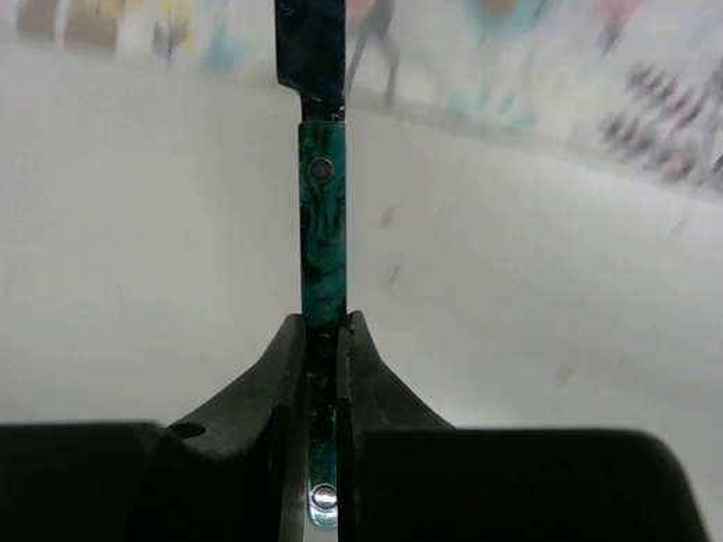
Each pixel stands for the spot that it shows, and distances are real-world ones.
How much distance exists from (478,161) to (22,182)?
26.1 centimetres

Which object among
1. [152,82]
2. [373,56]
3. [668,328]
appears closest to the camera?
[668,328]

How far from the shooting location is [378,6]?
0.879 feet

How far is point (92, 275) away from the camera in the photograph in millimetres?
306

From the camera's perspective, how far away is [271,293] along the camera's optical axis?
0.283 m

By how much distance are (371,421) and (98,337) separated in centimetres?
27.2

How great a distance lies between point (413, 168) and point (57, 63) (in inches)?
8.59

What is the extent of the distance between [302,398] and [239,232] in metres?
0.209

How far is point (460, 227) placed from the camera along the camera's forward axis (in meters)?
0.263

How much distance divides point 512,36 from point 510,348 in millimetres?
145

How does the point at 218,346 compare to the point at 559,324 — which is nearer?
the point at 559,324

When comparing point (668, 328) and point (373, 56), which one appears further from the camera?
point (373, 56)

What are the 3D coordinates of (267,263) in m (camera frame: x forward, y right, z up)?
(0.284, -0.049, 0.004)

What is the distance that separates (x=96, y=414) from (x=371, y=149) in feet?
0.695

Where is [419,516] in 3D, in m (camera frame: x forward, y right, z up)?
(0.031, 0.003, -0.014)

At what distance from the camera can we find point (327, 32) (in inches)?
4.55

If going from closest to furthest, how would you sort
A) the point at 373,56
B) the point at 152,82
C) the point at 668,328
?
the point at 668,328 → the point at 373,56 → the point at 152,82

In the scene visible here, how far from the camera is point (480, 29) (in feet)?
0.846

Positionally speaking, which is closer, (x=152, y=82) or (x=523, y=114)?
(x=523, y=114)

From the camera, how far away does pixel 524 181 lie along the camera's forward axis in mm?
256

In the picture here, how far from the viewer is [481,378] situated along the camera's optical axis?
10.24 inches

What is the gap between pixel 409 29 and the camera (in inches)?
10.43

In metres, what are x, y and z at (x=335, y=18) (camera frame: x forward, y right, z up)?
(0.115, -0.005, 0.054)
